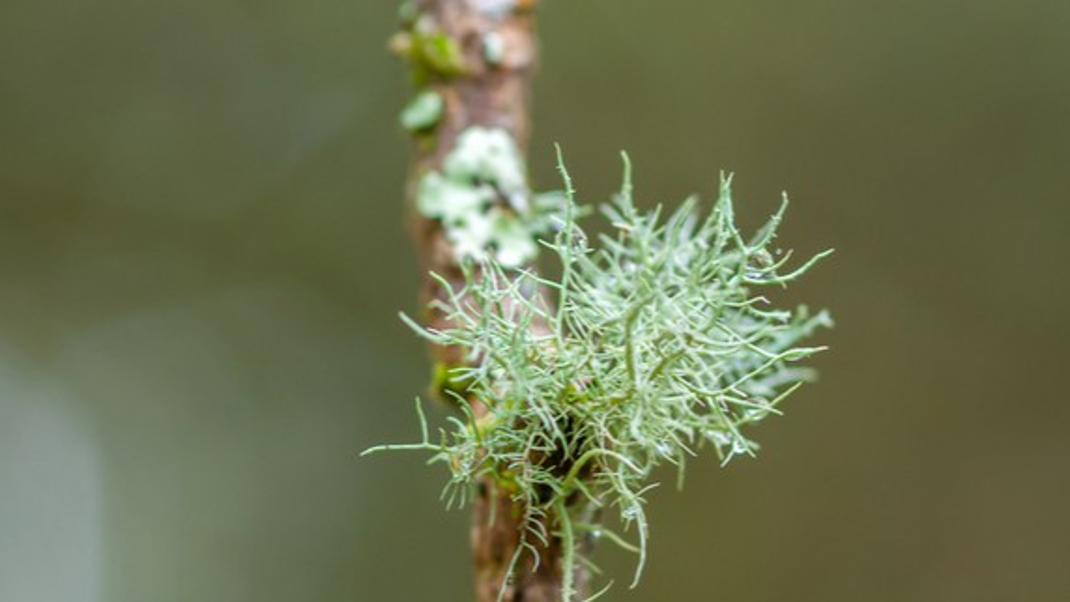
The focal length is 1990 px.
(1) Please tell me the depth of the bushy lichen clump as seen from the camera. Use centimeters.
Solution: Roughly 16.2 centimeters from the viewpoint.
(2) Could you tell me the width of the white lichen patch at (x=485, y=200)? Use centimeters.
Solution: Probably around 1.0 centimeters.
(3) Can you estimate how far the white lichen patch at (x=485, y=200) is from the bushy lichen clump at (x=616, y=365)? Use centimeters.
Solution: 3.5 centimeters or so.
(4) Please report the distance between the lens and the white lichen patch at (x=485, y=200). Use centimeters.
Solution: Roughly 19.0 centimeters from the viewpoint.
